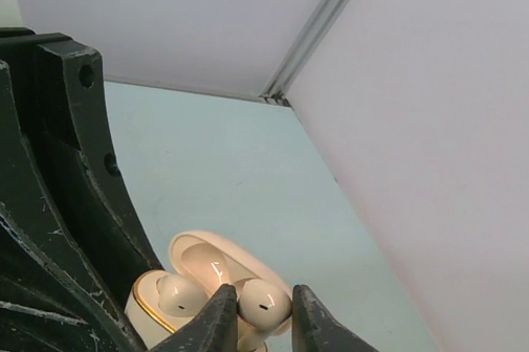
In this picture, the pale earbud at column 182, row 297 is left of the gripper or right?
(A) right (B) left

(B) left

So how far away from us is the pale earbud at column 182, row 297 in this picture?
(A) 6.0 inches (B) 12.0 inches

(A) 6.0 inches

